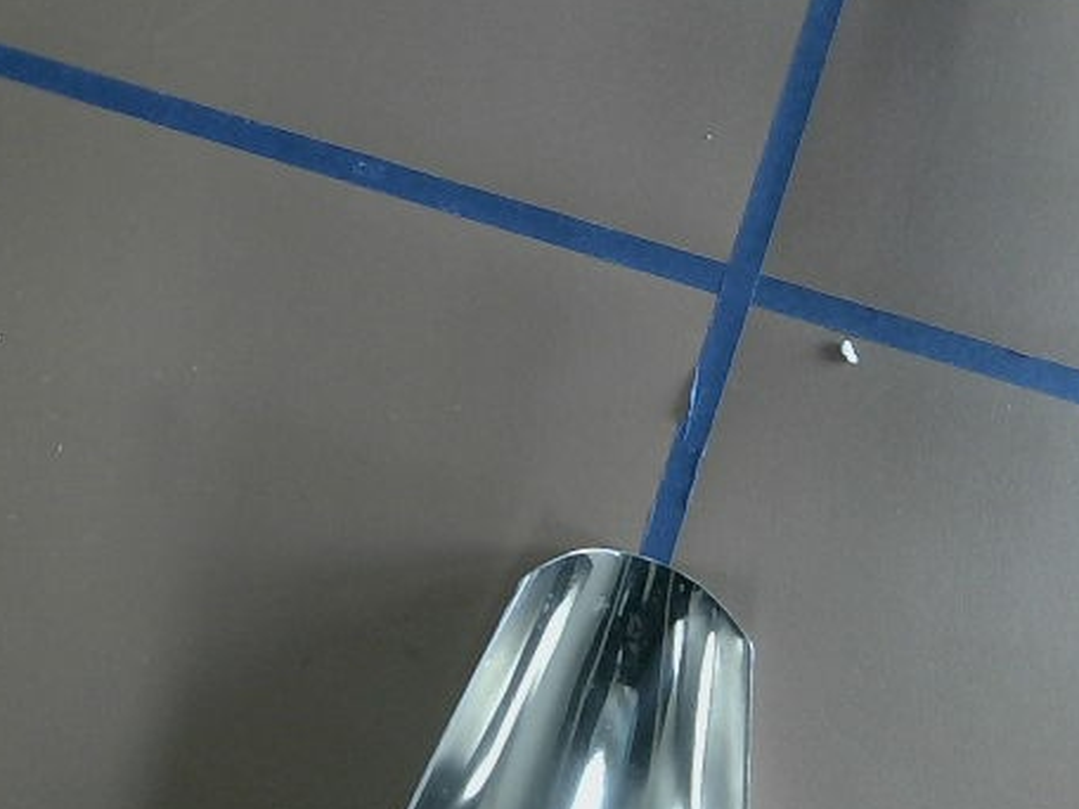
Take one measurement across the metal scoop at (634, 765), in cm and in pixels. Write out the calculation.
True size ≈ 9.2 cm
Edges: (432, 758), (747, 769)
Apparent size = √((747 - 432)² + (769 - 758)²) = 315 px
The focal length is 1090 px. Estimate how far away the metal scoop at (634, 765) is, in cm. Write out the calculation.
Distance from the camera = focal length × true size / apparent size = 1090 × 9.2 / 315 = 31.8 cm
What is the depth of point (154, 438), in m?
0.34
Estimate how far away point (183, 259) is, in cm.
33.9
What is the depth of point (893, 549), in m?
0.34
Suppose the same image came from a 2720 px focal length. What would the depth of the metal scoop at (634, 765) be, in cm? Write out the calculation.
Distance from the camera = focal length × true size / apparent size = 2720 × 9.2 / 315 = 79.4 cm
